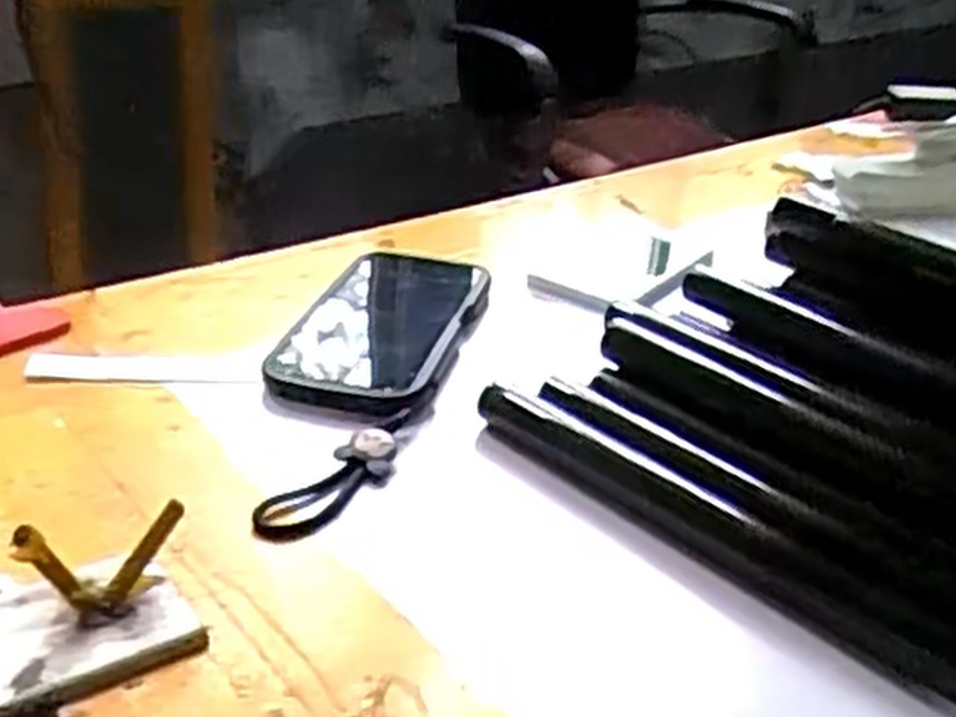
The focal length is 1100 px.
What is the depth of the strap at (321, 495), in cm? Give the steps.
Opposite edges: (257, 538), (395, 437)
Physical span parallel to the image plane ≈ 7.1 cm
Span in the image = √((395 − 257)² + (538 − 437)²) = 171 px
Distance from the camera = focal length × physical span ÷ span in the image = 1100 × 7.1 ÷ 171 = 45.7 cm
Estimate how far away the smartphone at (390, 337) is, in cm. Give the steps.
Opposite edges: (269, 394), (488, 272)
Physical span parallel to the image plane ≈ 13.3 cm
Span in the image = √((488 − 269)² + (394 − 272)²) = 251 px
Distance from the camera = focal length × physical span ÷ span in the image = 1100 × 13.3 ÷ 251 = 58.3 cm
